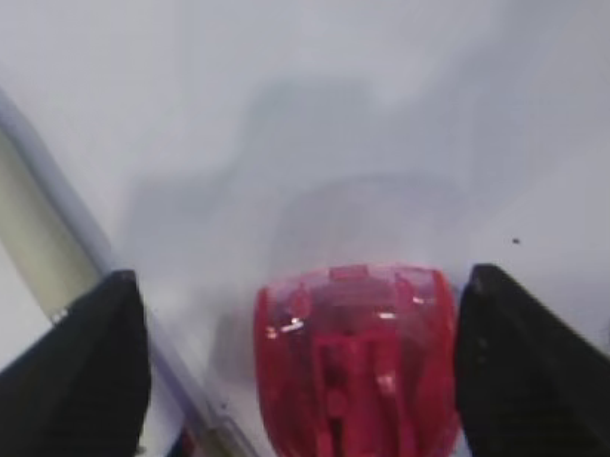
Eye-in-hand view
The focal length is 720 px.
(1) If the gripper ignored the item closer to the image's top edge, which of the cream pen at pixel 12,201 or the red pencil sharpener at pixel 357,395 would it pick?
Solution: The red pencil sharpener.
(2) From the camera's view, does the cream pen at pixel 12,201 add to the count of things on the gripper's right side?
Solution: No.
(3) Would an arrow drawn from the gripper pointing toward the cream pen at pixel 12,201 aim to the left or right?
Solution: Left.
